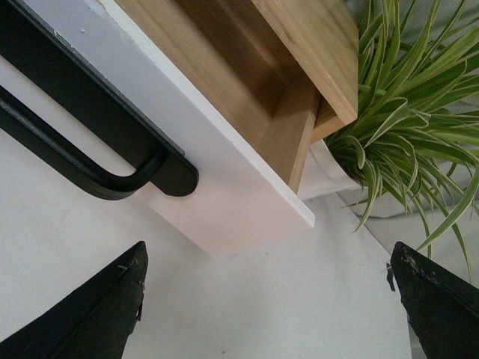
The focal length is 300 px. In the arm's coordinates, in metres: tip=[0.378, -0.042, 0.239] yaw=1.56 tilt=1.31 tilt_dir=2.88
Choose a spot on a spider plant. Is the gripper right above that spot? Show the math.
Spider plant: pixel (404, 113)
Going straight down, the gripper lands at: (52, 339)
Error right in the picture ≈ 0.157 m
Error up in the picture ≈ 0.178 m
Picture right, in the arm's axes = (cos(yaw), sin(yaw)) = (cos(1.56), sin(1.56)) = (0.011, 1.000)
Picture up, in the arm's axes = (-sin(yaw), cos(yaw)) = (-1.000, 0.011)
Move = error right × picture right + error up × picture up = 0.157 × (0.011, 1.000) + 0.178 × (-1.000, 0.011) = (-0.176, 0.159) m
Goal = tip + move = (0.378, -0.042) + (-0.176, 0.159) = (0.202, 0.117) m
Distance to move = √((-0.176)² + 0.159²) = 0.237 m
Lined up (within 0.02 m)? 0.237 ≥ 0.02, so no
